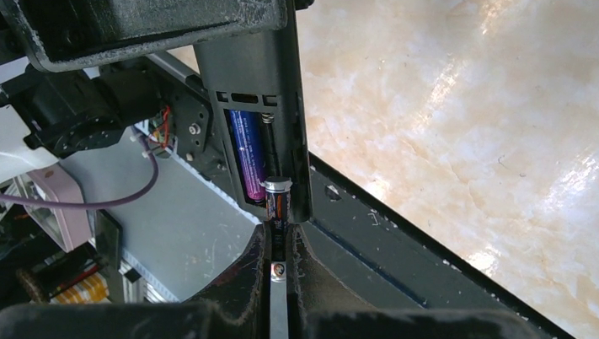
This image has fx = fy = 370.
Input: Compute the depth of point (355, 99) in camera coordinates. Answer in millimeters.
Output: Depth: 308 mm.
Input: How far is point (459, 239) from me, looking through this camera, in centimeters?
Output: Roughly 31.0 cm from the viewpoint.
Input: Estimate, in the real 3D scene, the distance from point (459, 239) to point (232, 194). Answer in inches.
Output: Close to 10.2 in.
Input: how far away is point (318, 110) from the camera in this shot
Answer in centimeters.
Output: That's 33.3 cm.
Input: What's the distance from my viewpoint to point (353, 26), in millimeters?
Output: 281 mm.
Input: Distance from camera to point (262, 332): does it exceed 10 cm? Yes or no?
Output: No.
